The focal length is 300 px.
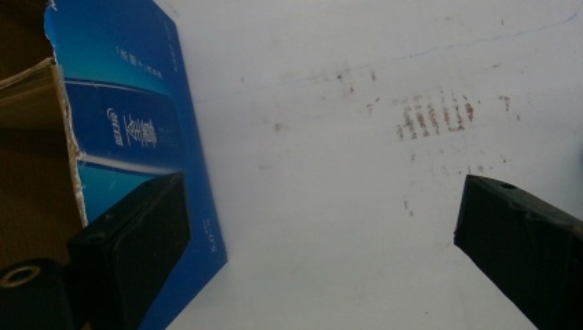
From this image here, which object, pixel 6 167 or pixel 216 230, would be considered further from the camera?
pixel 216 230

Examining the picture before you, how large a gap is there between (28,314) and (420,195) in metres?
0.29

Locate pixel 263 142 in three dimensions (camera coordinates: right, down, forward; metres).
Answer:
(-0.028, -0.023, 0.294)

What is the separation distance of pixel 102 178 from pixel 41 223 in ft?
0.36

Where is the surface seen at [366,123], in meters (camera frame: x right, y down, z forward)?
(0.071, -0.040, 0.285)

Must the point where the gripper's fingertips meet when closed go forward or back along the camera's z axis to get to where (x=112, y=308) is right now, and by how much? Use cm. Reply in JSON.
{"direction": "back", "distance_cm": 5.1}

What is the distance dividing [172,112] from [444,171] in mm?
251

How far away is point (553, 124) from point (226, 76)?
310 mm

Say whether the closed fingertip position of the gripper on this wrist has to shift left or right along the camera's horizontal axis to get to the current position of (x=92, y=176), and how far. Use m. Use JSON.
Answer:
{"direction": "left", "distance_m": 0.107}

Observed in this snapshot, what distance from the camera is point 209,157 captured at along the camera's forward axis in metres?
0.30

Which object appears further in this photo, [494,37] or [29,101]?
[494,37]

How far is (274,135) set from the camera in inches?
11.53

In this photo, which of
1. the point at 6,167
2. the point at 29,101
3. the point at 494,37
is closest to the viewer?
the point at 29,101

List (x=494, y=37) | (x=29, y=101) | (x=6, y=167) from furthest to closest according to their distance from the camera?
(x=494, y=37), (x=6, y=167), (x=29, y=101)

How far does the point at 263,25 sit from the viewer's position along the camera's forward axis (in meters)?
0.29

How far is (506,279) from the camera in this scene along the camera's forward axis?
0.252 ft

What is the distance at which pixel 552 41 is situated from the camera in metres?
0.27

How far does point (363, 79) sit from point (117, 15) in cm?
20.4

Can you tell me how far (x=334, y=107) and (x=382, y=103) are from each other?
0.149ft

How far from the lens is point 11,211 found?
19.7 centimetres

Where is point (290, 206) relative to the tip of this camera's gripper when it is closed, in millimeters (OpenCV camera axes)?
(-11, 33, 181)

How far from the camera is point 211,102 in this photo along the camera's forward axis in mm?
297

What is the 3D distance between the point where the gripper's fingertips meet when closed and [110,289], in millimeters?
73

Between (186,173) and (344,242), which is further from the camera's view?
(344,242)

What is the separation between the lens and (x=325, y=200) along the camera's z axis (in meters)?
0.29

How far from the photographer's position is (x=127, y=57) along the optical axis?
195 millimetres

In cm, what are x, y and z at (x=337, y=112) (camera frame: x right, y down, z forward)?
(4.4, -5.1, 28.7)
